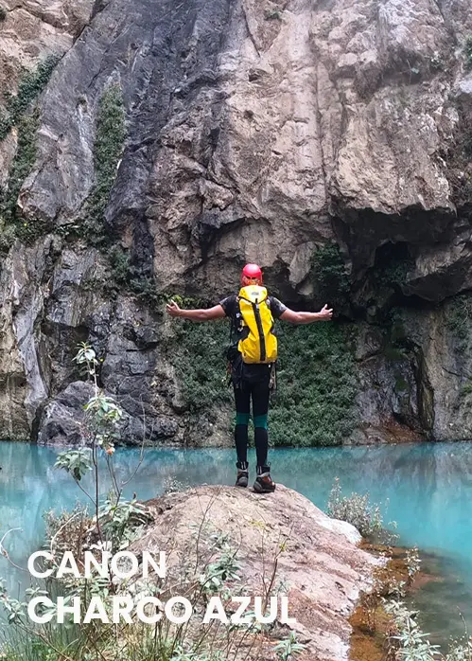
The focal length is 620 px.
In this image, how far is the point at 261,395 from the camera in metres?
4.54

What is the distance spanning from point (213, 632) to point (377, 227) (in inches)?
483

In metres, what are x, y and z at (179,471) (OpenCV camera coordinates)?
(-0.80, 1.97, 8.73)

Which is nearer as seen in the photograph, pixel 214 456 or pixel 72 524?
pixel 72 524

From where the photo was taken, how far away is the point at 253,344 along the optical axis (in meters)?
4.34

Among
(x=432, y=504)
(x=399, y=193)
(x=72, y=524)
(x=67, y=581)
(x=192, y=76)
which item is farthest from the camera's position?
(x=192, y=76)

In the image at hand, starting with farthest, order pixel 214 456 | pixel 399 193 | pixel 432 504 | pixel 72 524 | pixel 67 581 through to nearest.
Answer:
pixel 399 193, pixel 214 456, pixel 432 504, pixel 72 524, pixel 67 581

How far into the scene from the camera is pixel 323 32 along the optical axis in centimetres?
1521

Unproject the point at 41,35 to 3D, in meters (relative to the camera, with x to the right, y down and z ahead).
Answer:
(-5.42, -8.20, 17.29)

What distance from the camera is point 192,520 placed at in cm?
383

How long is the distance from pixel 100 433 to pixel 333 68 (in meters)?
14.4

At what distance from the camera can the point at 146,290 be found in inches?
570

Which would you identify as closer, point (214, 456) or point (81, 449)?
point (81, 449)

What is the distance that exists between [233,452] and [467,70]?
9385 mm

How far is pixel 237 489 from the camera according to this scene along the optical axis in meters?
4.62

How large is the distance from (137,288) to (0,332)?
3179mm

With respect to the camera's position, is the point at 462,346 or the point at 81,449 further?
the point at 462,346

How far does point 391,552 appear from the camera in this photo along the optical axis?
480cm

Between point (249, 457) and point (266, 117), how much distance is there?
8652mm

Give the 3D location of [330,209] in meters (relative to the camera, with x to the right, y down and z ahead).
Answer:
(2.15, -2.74, 14.11)

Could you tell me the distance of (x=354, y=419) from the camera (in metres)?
13.9

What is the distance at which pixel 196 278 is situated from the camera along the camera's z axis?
14898 mm

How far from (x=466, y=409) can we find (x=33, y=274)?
10160 millimetres
